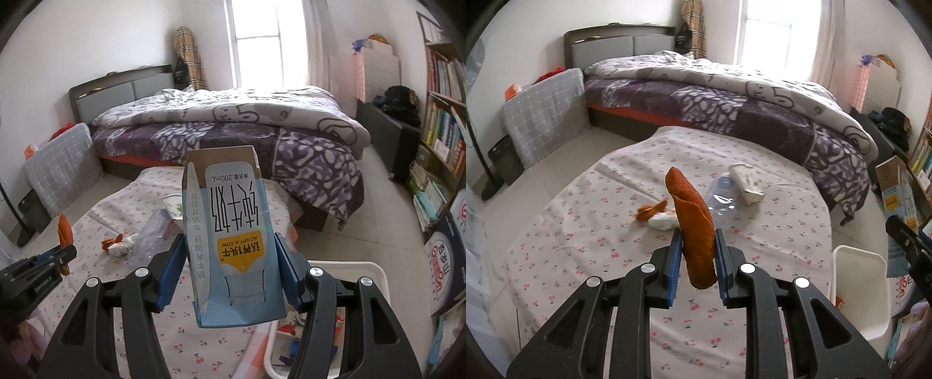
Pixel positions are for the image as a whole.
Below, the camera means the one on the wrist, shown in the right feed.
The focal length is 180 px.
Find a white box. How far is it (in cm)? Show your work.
Pixel: (747, 182)
Opposite edges: (738, 163), (757, 202)
Apparent size = sqrt((757 - 738)**2 + (202 - 163)**2) = 43 px
True size ~ 8.8 cm
Depth = focal length * true size / apparent size = 180 * 8.8 / 43 = 36.8 cm
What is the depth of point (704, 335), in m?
0.189
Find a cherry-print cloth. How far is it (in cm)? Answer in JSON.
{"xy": [629, 262], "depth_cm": 26.3}
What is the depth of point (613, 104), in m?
0.886
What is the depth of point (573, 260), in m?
0.245
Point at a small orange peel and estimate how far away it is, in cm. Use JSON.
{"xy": [649, 212], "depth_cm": 32.0}
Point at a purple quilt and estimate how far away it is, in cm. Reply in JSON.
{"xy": [728, 96], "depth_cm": 63.7}
